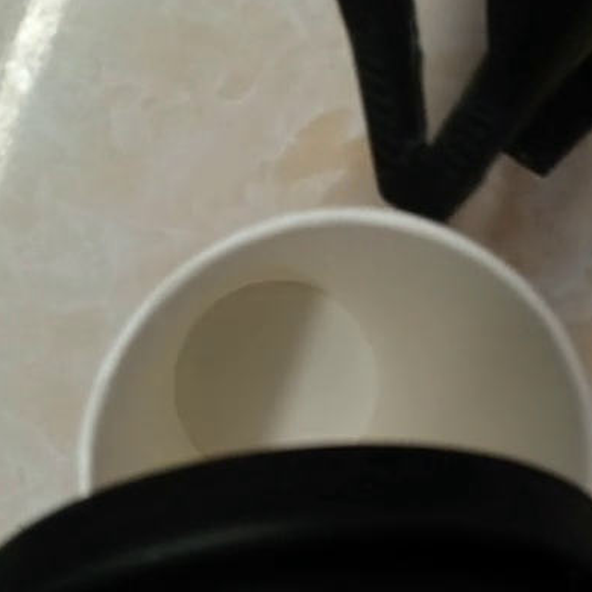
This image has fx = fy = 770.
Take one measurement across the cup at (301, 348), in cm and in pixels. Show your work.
Actual span ≈ 7.3 cm
Endpoints: (109, 351), (569, 344)
Apparent span = √((569 - 109)² + (351 - 344)²) = 460 px
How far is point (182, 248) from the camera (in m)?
0.223
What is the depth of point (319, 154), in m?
0.227
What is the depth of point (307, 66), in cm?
22.3
